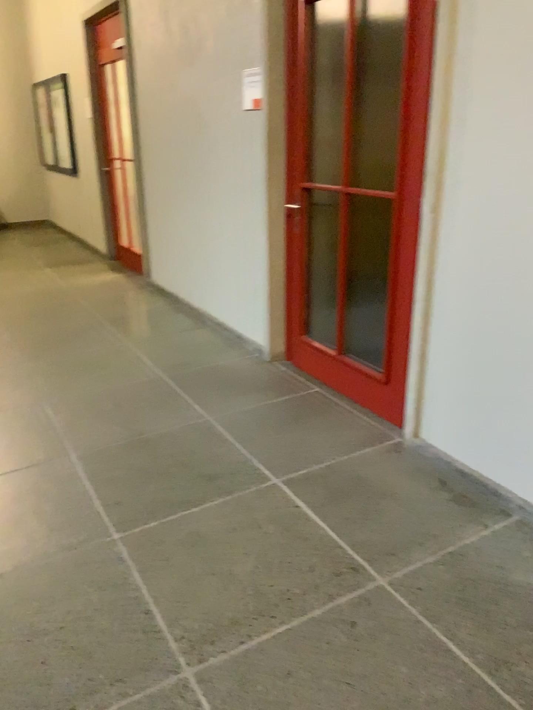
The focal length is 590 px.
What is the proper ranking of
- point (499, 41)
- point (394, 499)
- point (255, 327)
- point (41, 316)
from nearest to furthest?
point (499, 41)
point (394, 499)
point (255, 327)
point (41, 316)

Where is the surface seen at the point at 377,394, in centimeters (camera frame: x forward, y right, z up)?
(299, 57, -24)

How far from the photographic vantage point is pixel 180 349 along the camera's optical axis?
4.01 meters

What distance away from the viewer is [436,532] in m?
2.16

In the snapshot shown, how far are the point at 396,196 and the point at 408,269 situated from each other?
1.06ft

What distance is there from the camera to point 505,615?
1.79 metres

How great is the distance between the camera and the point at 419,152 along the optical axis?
2.46 metres

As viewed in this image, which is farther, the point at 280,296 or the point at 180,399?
the point at 280,296

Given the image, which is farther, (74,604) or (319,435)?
(319,435)

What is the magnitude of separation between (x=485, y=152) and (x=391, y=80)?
2106mm

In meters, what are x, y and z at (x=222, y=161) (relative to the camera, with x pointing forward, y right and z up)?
(3.94, -0.29, 1.24)

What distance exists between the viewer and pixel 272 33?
316 centimetres

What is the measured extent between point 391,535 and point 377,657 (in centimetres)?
55

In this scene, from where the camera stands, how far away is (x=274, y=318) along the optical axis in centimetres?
366

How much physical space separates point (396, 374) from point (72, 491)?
156 centimetres

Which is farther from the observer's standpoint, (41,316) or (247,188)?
(41,316)

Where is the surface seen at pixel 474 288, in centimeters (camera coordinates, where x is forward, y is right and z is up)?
(226, 80, 23)

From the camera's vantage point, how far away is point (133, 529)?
2197 millimetres

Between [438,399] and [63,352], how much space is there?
255 cm

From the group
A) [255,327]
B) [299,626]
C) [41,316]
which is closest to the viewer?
[299,626]

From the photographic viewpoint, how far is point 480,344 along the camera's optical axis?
7.50ft

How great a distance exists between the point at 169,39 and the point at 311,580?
12.9 feet

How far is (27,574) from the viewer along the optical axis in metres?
1.99
